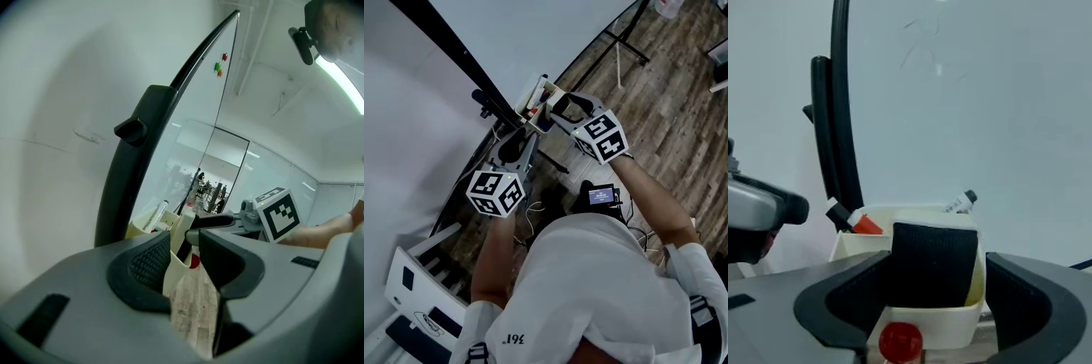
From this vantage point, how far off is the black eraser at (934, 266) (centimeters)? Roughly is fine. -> 9
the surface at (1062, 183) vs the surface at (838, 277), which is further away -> surface at (1062, 183)
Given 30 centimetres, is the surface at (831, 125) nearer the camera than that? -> Yes
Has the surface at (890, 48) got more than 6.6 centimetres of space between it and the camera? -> Yes
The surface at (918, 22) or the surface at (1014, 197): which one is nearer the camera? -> surface at (918, 22)
